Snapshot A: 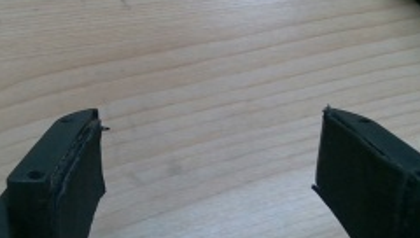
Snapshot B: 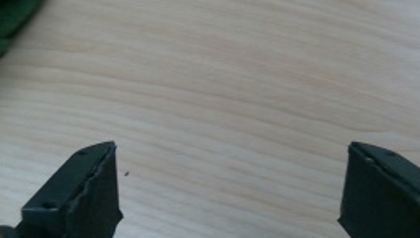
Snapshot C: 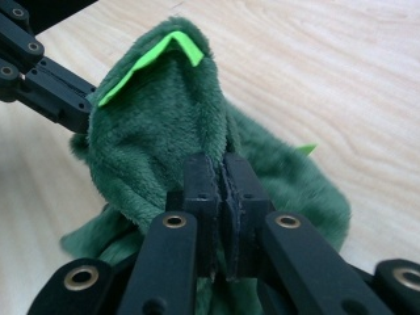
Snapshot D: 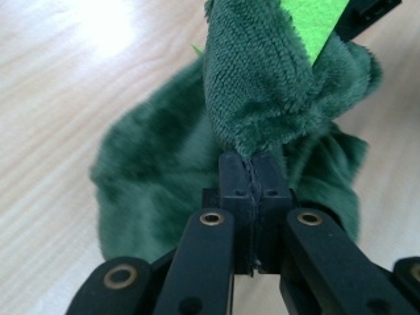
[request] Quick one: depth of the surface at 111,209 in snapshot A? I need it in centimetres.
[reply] It's 14.0 centimetres away.
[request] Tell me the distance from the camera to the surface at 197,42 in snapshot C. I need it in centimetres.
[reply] It's roughly 11.2 centimetres from the lens.
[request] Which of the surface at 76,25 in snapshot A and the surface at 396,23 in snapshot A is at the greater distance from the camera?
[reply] It's the surface at 396,23 in snapshot A.
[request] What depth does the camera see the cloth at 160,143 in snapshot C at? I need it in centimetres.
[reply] Its depth is about 12.5 centimetres.
